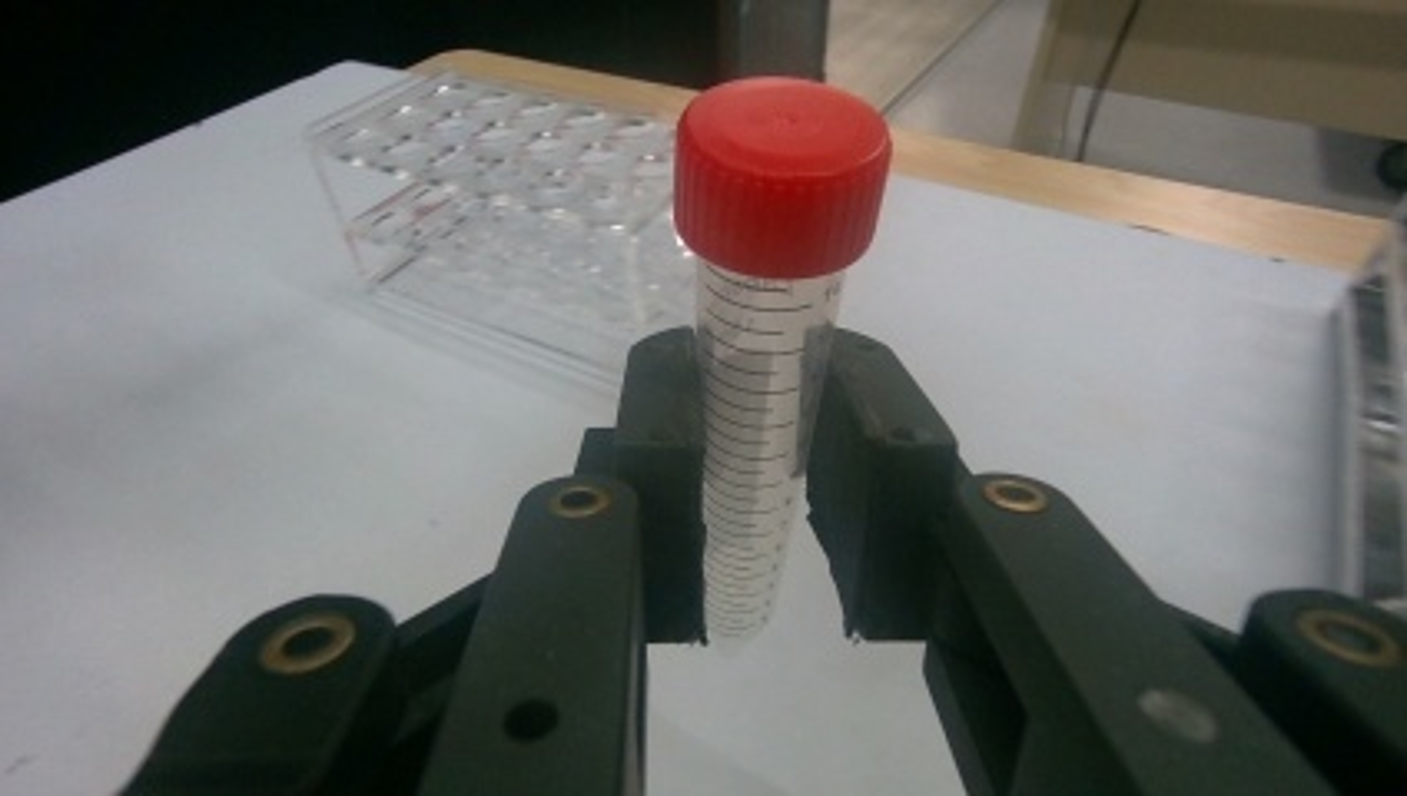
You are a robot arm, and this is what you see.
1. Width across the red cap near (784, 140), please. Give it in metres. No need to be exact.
0.02 metres
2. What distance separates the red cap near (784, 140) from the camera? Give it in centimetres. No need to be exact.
6 centimetres
